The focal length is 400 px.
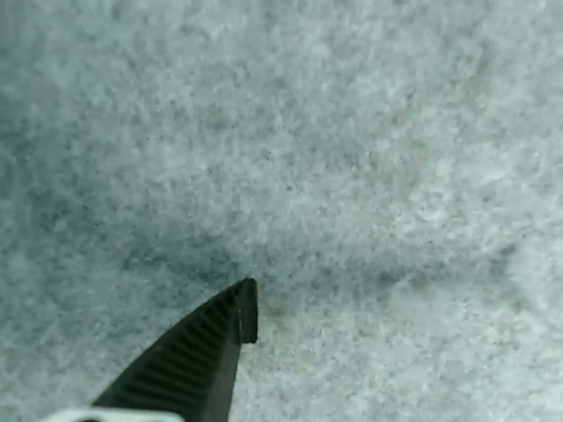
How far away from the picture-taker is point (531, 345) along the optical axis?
13.2 cm

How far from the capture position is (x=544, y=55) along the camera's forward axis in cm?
11.0

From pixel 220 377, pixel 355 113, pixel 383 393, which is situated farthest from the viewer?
pixel 383 393

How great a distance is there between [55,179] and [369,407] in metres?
0.121

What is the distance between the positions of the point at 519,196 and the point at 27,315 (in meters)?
0.152

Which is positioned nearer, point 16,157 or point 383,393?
point 16,157

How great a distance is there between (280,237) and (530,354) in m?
0.093

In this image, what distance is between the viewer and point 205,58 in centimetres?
10.5

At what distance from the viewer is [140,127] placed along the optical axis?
0.108 meters

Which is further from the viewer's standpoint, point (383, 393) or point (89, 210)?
point (383, 393)

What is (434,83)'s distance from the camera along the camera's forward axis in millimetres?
110

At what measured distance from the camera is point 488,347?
132 millimetres

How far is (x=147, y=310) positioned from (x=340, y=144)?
0.251 feet

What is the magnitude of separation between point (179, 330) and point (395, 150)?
7.5cm

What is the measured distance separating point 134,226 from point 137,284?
18 mm

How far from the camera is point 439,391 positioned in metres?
0.135

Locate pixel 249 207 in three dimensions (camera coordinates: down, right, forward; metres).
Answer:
(-0.001, -0.012, 0.116)

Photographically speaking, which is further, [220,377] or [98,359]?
[98,359]

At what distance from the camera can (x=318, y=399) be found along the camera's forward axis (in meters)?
0.133

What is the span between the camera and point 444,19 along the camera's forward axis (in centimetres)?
10.6

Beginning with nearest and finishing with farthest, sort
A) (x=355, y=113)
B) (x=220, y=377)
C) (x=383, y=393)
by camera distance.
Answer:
(x=220, y=377)
(x=355, y=113)
(x=383, y=393)

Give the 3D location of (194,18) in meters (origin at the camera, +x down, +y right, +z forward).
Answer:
(-0.050, -0.025, 0.103)

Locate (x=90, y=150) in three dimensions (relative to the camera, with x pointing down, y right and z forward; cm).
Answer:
(-1.7, -5.5, 10.9)
